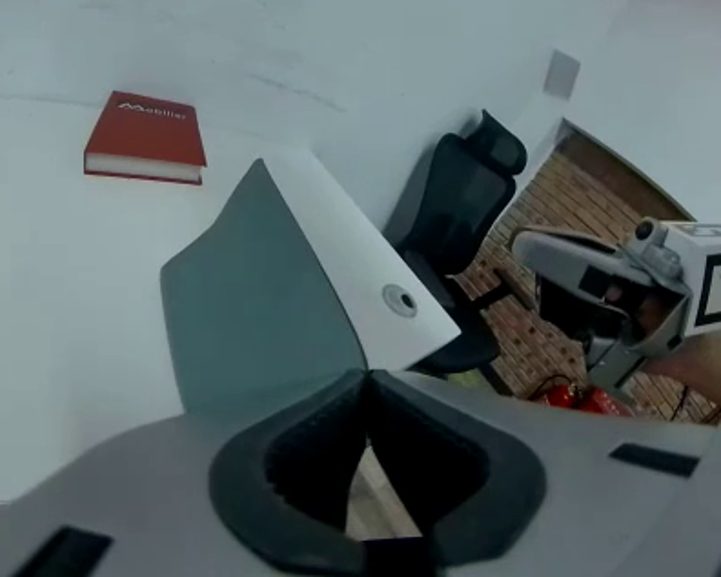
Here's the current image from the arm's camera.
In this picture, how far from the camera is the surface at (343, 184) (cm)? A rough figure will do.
85 cm
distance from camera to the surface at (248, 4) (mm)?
318 mm
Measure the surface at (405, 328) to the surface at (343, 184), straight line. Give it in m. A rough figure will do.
0.62 m
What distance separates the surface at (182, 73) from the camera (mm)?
368 mm
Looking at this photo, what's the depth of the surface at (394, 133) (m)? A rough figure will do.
0.78 m
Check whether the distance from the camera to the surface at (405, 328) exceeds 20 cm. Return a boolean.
true
